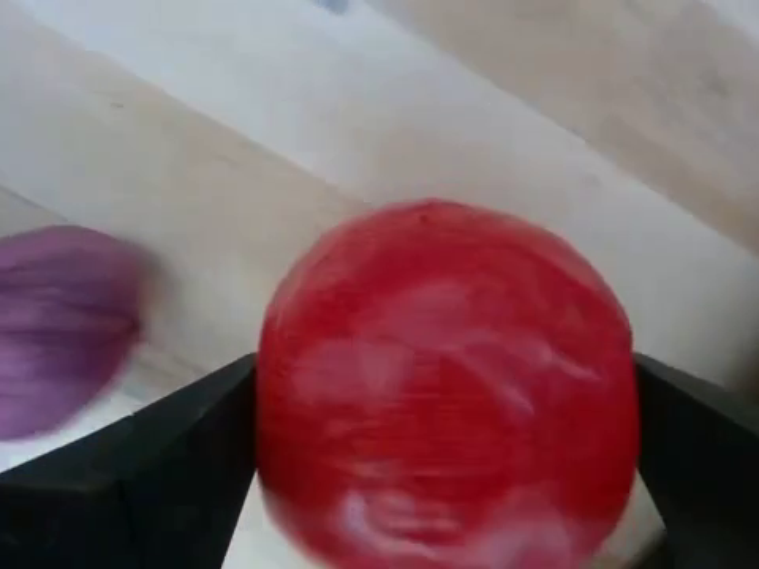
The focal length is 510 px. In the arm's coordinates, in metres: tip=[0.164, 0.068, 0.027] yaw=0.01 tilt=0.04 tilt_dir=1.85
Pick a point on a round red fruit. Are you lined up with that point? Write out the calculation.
Round red fruit: at (446, 380)
Where the gripper would land: (442, 373)
Gap right in the image ≈ -0.002 m
Gap up in the image ≈ 0.014 m
Image right, in the arm's axes = (cos(yaw), sin(yaw)) = (cos(0.01), sin(0.01)) = (1.000, 0.010)
Image up, in the arm's axes = (-sin(yaw), cos(yaw)) = (-0.010, 1.000)
Move = gap right × image right + gap up × image up = -0.002 × (1.000, 0.010) + 0.014 × (-0.010, 1.000) = (-0.002, 0.014) m
Goal = tip + move = (0.164, 0.068) + (-0.002, 0.014) = (0.162, 0.082) m
Length of the move = √((-0.002)² + 0.014²) = 0.014 m
Lined up (within 0.02 m)? 0.014 < 0.02, so yes
